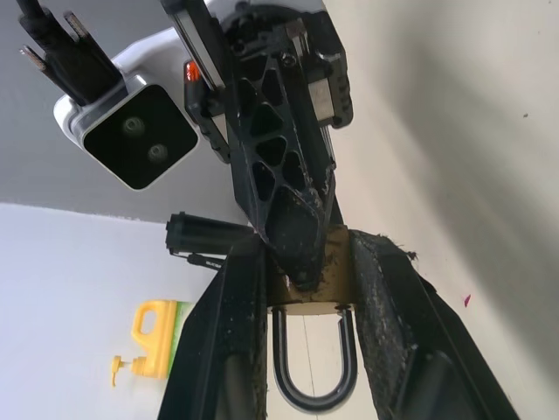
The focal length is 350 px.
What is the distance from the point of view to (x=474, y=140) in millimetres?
178

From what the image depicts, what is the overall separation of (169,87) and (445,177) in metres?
0.154

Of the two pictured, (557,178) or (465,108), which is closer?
(557,178)

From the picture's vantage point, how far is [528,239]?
0.141 metres

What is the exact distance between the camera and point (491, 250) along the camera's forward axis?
158 mm

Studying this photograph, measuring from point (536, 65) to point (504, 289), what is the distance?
9.9 cm

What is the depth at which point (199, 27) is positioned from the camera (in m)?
0.106

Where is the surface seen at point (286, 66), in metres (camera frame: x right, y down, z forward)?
(0.002, -0.045, 0.105)

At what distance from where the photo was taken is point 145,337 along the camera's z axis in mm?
639

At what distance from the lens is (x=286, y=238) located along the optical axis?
0.289 feet

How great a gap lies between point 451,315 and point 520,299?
0.102 meters

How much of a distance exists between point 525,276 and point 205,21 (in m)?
0.155

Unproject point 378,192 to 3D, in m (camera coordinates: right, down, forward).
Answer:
(0.077, -0.017, 0.267)

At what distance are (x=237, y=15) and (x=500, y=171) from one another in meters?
0.135

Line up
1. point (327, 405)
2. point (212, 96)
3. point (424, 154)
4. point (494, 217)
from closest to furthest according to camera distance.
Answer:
point (327, 405) → point (212, 96) → point (494, 217) → point (424, 154)

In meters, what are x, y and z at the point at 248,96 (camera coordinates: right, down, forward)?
(-0.009, -0.036, 0.105)

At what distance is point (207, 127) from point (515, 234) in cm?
13.8

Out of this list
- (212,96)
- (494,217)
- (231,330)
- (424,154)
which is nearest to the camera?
(231,330)

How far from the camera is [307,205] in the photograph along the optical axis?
3.53 inches

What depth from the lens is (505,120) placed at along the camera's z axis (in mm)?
161

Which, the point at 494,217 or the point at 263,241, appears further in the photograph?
the point at 494,217

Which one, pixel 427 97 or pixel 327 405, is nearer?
pixel 327 405

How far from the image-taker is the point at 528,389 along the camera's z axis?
0.133 meters
